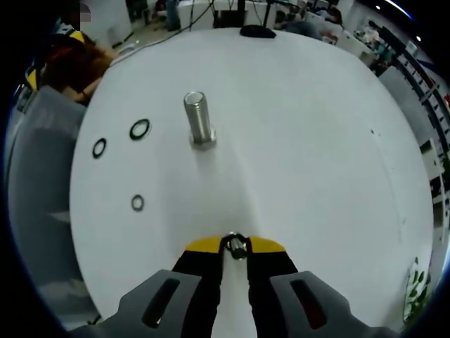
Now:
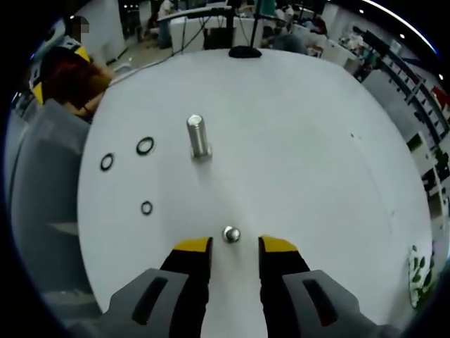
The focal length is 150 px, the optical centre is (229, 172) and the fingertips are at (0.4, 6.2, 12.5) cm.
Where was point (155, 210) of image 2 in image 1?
[148, 205]
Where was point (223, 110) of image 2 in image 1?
[232, 90]
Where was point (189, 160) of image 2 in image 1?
[188, 147]
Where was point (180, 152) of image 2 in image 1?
[178, 137]
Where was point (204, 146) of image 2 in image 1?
[206, 130]
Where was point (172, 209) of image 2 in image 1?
[167, 204]
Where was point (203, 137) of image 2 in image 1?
[205, 119]
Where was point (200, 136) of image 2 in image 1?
[201, 117]
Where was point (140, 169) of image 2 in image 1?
[134, 155]
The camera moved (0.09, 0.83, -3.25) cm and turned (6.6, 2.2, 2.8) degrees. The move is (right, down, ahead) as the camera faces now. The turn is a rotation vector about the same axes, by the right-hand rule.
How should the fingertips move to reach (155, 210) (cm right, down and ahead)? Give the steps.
Match in image 1: (148, 205)
Lens distortion: large, but it mostly cancels out here
With the camera's turn undone = (148, 205) rotated by (-6.6, -2.2, -2.8) degrees = (140, 229)
Shift in y = 229 − 210 = 19 px
Pixels from centre = 229 − 172 = 57 px
Depth = (focal length × move down − pixels from centre × move ahead) / shift = (150 × 0.83 − 57 × (-3.25)) / 19 = (124.5 − (-185.25)) / 19 = 309.75 / 19 = 16.3 cm
Right of the camera ≈ -9.0 cm
Down from the camera ≈ 4.7 cm
From the fingertips = (right, down, depth) − fingertips = (-9.0, 4.7, 16.3) − (0.4, 6.2, 12.5) = (-9.4, -1.5, 3.8) cm
Between the fingers? no
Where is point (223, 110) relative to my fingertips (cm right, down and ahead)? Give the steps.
Match in image 1: (232, 90)
Lens distortion: too large to triangulate
Depth ≈ 24.9 cm
Right of the camera ≈ -1.0 cm
Down from the camera ≈ -10.8 cm
From the fingertips = (right, down, depth) − fingertips = (-1.0, -10.8, 24.9) − (0.4, 6.2, 12.5) = (-1.4, -17.0, 12.4) cm
Between the fingers? no
